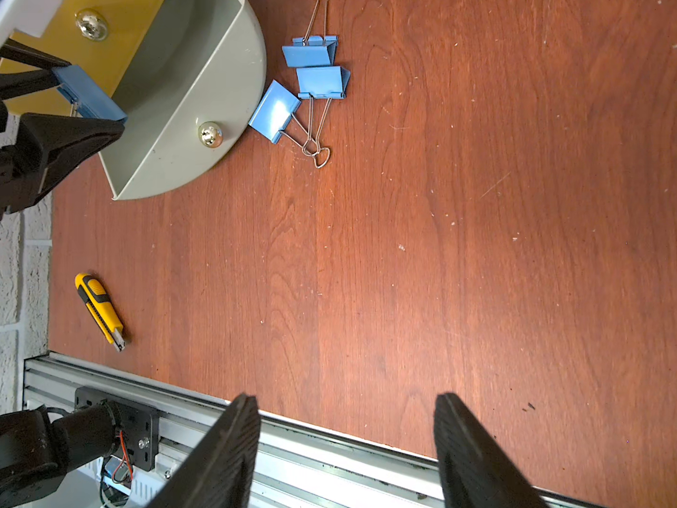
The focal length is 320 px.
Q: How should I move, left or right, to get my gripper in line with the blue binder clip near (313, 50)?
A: left
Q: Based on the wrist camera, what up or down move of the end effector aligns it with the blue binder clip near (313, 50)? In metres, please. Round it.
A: 0.10 metres up
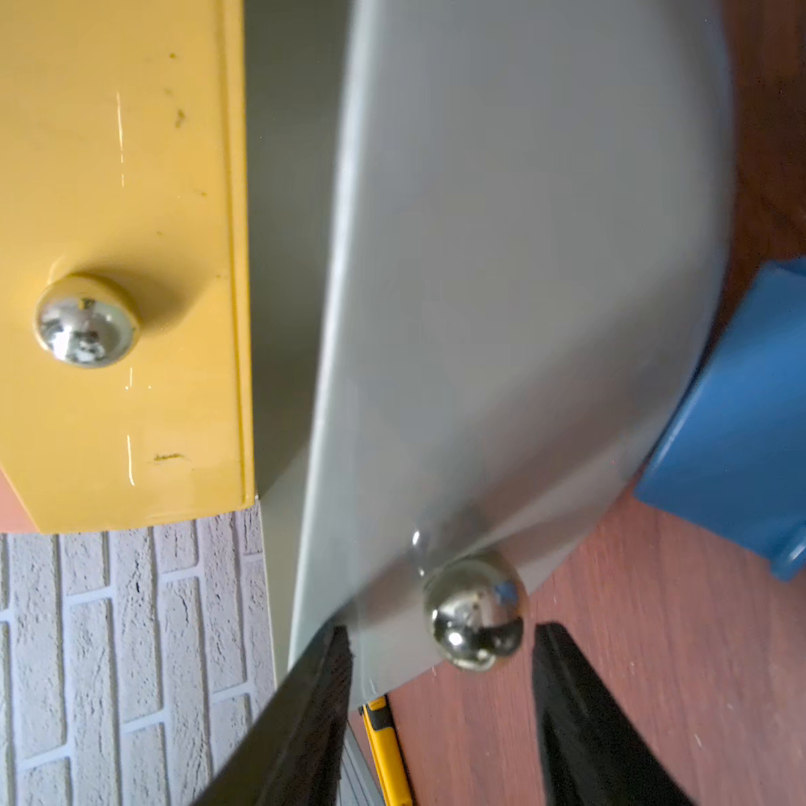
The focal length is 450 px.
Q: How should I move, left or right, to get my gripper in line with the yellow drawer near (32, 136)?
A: left
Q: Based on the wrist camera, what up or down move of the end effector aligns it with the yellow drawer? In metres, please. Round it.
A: 0.09 metres up
